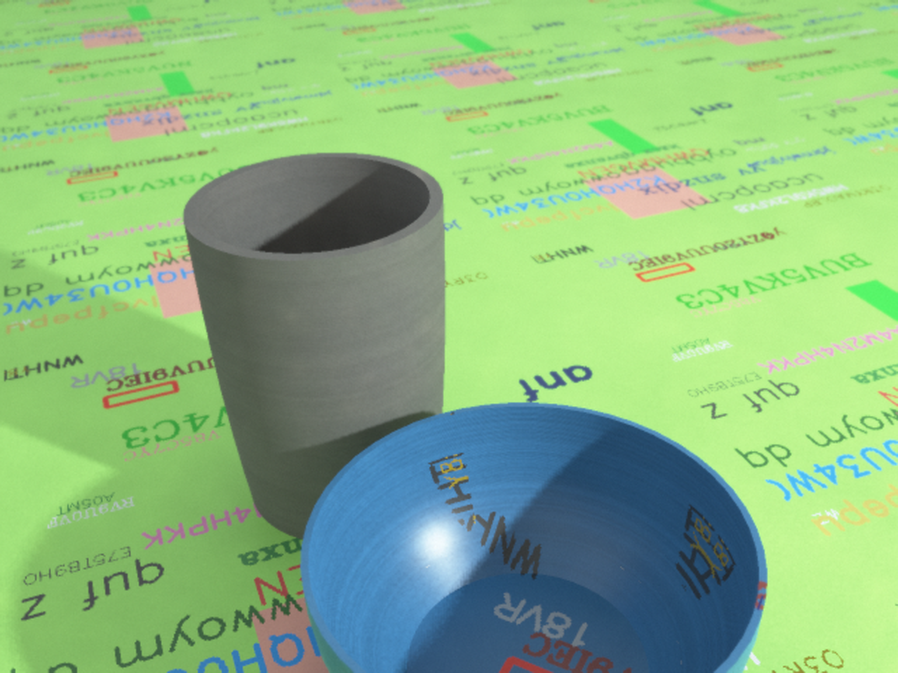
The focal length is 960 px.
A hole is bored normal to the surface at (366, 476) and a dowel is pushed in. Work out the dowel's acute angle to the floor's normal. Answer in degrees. 87 deg.
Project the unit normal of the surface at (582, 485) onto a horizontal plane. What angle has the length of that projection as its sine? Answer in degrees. 69 deg.
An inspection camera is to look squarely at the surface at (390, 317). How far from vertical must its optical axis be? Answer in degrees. 89 deg.
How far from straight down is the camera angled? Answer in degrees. 58 deg.
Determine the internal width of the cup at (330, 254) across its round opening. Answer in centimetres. 6cm.
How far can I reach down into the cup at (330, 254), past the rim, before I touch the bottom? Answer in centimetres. 8cm.
